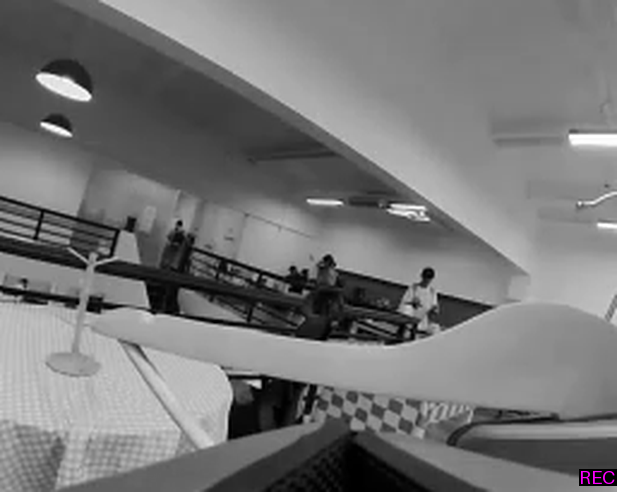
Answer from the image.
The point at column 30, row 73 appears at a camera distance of 5.38 meters.
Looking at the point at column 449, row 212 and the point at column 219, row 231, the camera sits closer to the point at column 449, row 212.
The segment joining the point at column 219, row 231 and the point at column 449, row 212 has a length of 5.86 meters.
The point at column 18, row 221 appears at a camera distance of 6.02 meters.
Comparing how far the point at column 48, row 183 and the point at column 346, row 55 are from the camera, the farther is the point at column 48, row 183.
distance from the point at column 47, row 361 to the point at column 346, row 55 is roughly 2.68 meters
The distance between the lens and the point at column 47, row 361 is 0.93 meters.
